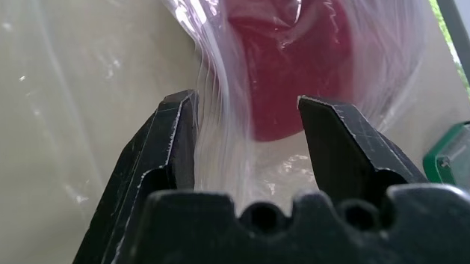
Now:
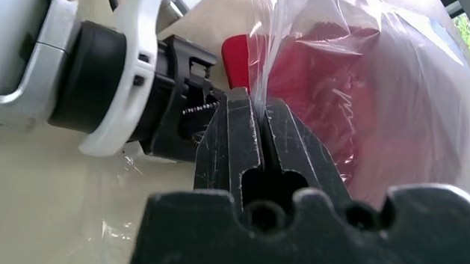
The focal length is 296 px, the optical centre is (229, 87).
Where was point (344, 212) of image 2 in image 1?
on the gripper
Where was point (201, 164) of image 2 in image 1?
on the gripper
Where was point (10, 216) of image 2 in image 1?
out of view
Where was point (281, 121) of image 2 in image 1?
on the gripper
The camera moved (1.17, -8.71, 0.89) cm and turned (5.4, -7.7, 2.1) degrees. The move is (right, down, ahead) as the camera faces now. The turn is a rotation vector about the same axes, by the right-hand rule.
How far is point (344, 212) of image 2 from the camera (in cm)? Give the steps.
Same point in image 1: it moves with the camera, so can't triangulate
Depth ≈ 6.2 cm
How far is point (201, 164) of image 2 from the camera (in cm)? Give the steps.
Same point in image 1: it moves with the camera, so can't triangulate
Depth ≈ 6.8 cm
